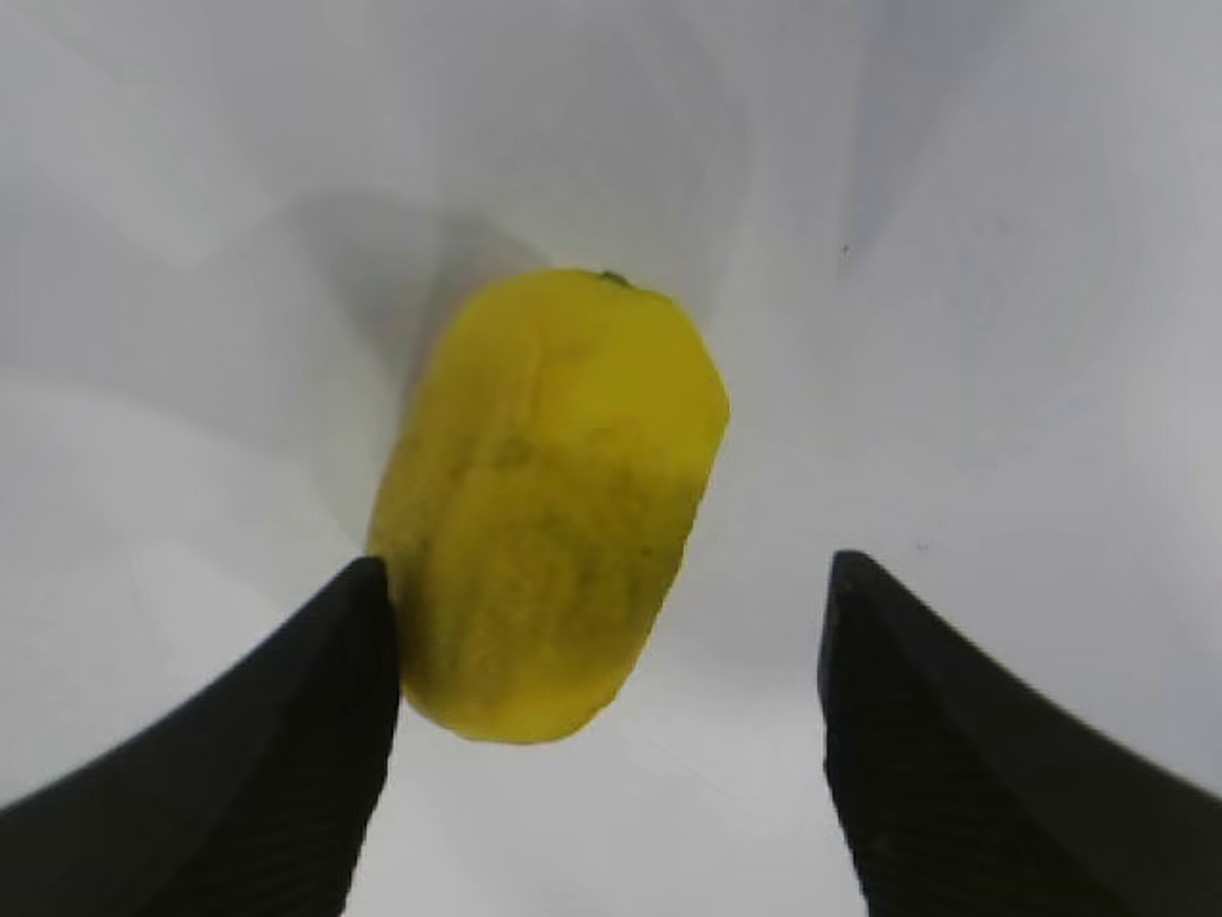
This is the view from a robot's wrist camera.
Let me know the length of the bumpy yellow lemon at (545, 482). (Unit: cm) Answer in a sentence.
The longest measurement of the bumpy yellow lemon at (545, 482) is around 6.4 centimetres.
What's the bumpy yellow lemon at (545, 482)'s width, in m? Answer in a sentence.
The real-world width of the bumpy yellow lemon at (545, 482) is close to 0.043 metres.
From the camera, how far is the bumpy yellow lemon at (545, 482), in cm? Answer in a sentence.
The camera sees the bumpy yellow lemon at (545, 482) at a depth of 11.6 centimetres.
